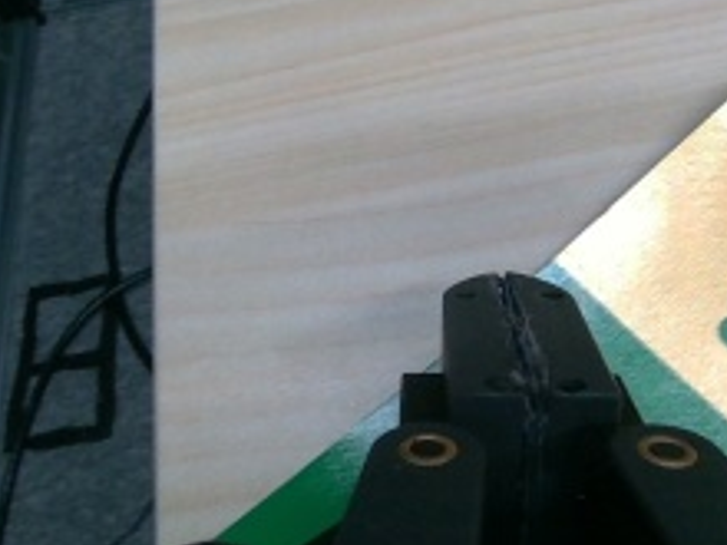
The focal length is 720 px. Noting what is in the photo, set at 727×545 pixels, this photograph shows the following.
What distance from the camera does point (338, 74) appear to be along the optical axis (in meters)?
0.146

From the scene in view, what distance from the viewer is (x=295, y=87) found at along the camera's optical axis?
147mm

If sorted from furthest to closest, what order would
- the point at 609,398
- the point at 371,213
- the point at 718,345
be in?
the point at 371,213 → the point at 718,345 → the point at 609,398

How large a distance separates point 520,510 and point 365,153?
0.262 feet

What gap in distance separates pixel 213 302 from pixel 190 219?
0.018 meters

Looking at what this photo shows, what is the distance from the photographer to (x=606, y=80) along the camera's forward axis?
0.437 feet

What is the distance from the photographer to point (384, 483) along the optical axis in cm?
6.6

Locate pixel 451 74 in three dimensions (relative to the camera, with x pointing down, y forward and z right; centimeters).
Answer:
(-3.9, 14.1, 1.8)

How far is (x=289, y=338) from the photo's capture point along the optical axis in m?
0.126

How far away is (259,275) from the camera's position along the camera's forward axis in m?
0.132

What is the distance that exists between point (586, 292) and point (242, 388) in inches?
2.38

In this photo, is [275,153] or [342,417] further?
[275,153]

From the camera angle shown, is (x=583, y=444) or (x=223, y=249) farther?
(x=223, y=249)

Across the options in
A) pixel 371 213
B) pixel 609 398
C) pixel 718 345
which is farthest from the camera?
pixel 371 213

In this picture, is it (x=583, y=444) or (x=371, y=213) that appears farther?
(x=371, y=213)

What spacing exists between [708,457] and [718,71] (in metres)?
0.090

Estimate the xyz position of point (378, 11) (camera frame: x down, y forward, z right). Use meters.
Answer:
(-0.054, 0.151, 0.004)

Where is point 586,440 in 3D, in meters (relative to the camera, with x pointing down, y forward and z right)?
(0.018, 0.074, 0.024)

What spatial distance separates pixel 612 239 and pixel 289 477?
67mm

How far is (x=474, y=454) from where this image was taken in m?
0.069

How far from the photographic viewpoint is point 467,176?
13.1 cm

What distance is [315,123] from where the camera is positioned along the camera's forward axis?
0.468ft

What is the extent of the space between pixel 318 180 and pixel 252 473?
5.5 centimetres
